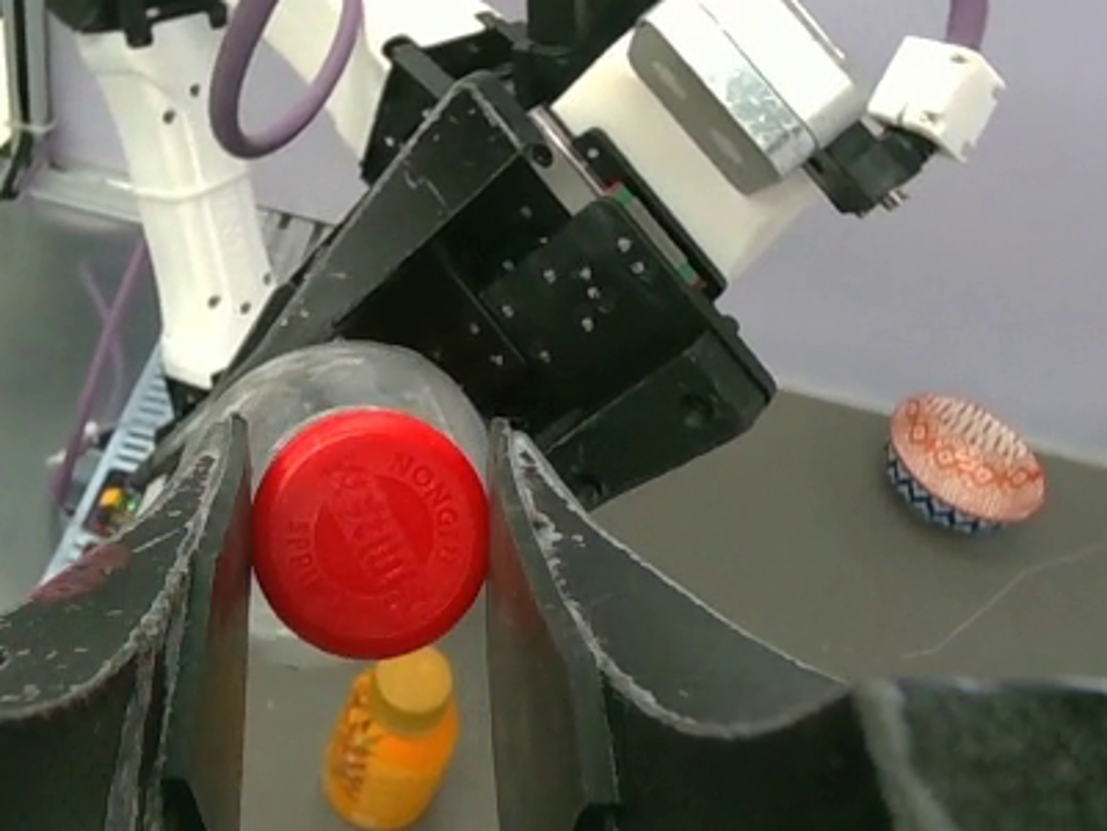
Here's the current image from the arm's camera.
depth check: moving the orange bottle @ [412, 716] to the large bottle @ [368, 445], does it go closer to the camera or farther from it? Answer: farther
Is the small patterned bowl @ [964, 467] too wide to fit in a gripper that opens to 5 centimeters? Answer: yes
The small patterned bowl @ [964, 467] is the target. Which way does the large bottle @ [368, 445] have to move in the image to reach it, right or left? Answer: right
